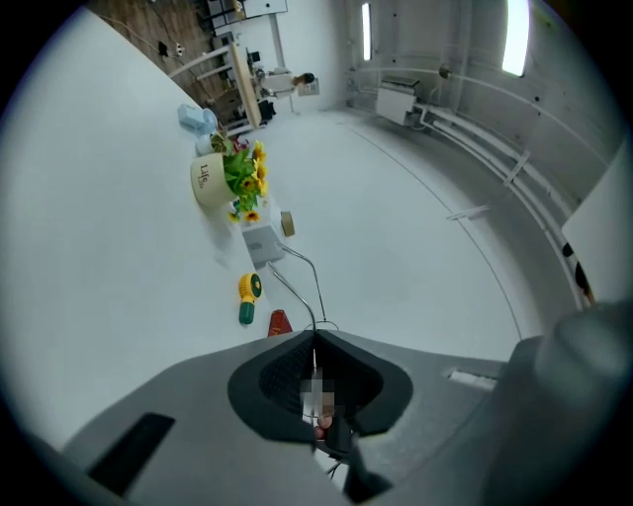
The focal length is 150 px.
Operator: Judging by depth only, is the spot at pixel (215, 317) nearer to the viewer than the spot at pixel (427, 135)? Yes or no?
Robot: Yes
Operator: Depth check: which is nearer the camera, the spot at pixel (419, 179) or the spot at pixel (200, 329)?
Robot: The spot at pixel (200, 329)
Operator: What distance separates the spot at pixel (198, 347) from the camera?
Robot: 0.18 m
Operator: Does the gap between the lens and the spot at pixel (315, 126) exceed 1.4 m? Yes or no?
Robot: Yes
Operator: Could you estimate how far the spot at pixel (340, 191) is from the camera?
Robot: 1.22 m
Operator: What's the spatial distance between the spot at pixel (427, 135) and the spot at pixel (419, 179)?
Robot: 1.54 m
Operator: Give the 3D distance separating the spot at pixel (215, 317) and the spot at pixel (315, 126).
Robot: 3.47 m
